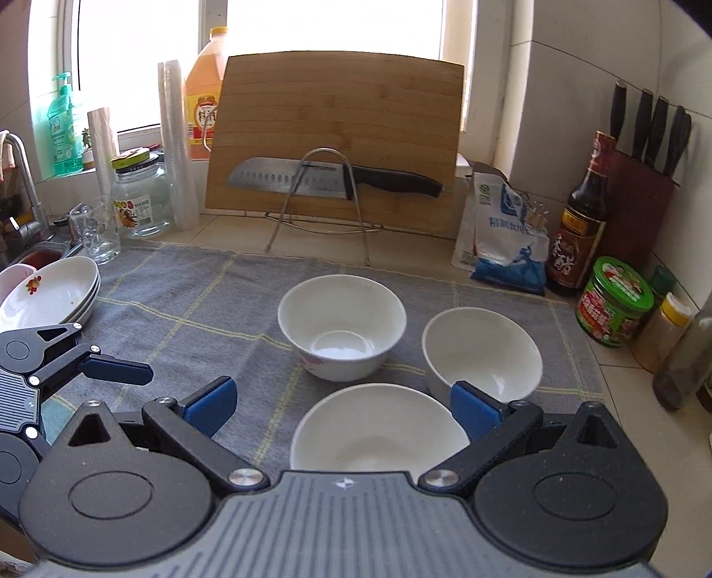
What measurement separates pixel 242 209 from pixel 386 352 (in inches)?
12.57

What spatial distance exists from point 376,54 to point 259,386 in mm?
444

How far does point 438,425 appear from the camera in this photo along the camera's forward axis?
208 mm

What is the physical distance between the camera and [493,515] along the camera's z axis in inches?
1.66

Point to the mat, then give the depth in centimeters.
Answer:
(187,294), 37.8 centimeters

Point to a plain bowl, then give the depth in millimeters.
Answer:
(483, 358), 294 millimeters

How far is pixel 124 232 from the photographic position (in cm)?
48.6

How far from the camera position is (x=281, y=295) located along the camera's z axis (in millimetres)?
380

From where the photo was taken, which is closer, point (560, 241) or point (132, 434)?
point (132, 434)

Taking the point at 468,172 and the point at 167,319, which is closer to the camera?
the point at 167,319

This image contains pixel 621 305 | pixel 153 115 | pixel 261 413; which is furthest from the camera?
pixel 153 115

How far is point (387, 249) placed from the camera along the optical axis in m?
0.479

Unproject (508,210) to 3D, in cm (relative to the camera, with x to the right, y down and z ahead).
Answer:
(23.0, -13.4, 41.3)

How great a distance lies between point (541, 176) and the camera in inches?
16.71

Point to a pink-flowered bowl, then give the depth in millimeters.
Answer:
(341, 327), 331 millimeters

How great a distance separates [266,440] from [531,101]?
53.9 centimetres

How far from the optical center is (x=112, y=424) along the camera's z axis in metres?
0.068

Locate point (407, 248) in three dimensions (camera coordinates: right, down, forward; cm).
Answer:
(9.3, -8.6, 48.8)

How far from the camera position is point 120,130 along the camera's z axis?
626 millimetres

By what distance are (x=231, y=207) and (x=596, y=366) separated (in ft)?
1.749
